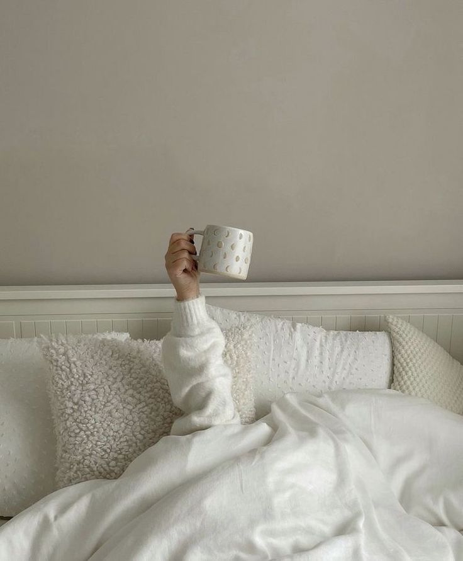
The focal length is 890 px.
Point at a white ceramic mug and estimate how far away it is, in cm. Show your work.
Location: (224, 250)
Opposite edges: (186, 232), (250, 260)
Size in the image = √((250 - 186)² + (260 - 232)²) = 70 px
Real size ≈ 12.0 cm
Distance = focal length · real size / size in the image = 890 · 12.0 / 70 = 152.6 cm
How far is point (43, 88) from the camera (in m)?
1.967
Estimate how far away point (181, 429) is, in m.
1.588
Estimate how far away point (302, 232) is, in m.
2.090
